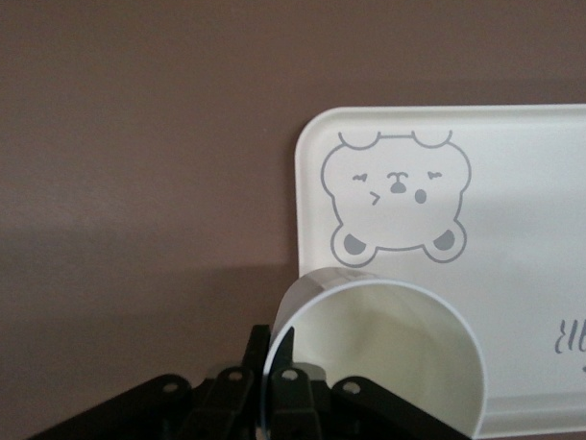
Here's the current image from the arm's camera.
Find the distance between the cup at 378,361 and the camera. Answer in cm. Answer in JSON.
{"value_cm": 20.7}
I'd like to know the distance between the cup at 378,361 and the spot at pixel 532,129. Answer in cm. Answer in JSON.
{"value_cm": 19.1}
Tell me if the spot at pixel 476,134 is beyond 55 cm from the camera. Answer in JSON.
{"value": false}
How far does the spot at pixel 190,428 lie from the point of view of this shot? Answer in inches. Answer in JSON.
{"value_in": 3.5}
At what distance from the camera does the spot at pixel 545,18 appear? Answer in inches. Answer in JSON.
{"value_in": 10.1}
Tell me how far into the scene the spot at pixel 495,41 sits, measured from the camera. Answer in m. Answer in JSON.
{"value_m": 0.256}
